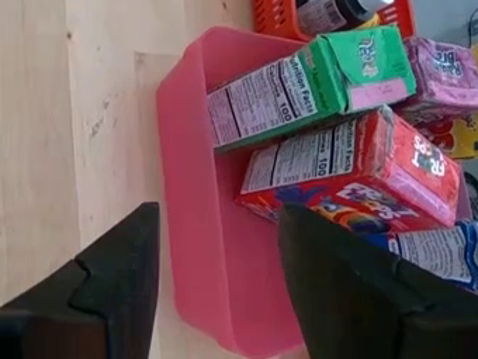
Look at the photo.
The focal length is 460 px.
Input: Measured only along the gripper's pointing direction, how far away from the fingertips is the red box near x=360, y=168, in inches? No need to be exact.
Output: 5 in along the approach axis.
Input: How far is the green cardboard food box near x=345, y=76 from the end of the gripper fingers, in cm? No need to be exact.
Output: roughly 15 cm
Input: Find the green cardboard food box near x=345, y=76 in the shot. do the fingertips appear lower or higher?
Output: In the shot, the fingertips appear lower than the green cardboard food box near x=345, y=76.
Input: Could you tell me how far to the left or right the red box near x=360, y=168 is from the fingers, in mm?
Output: Roughly 86 mm right.
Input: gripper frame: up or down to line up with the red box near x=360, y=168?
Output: Shift down.
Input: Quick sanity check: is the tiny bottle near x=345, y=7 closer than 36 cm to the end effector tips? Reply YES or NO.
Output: YES
